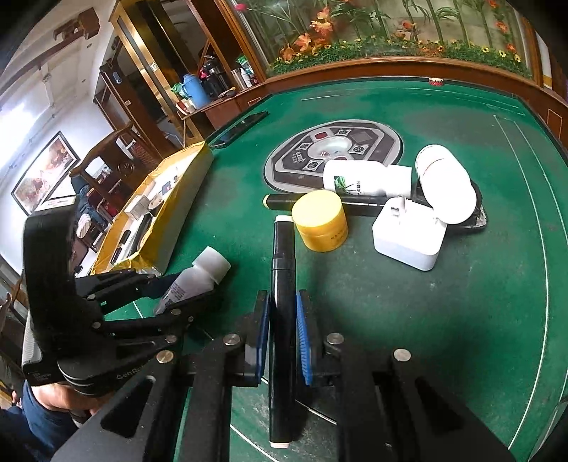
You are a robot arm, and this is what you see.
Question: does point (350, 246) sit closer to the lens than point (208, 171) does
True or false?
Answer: true

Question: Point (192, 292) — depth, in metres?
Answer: roughly 0.16 m

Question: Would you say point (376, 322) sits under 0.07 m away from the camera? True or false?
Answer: false

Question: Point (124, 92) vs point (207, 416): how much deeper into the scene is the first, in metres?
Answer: roughly 2.21 m

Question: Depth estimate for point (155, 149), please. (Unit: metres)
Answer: roughly 2.97 m

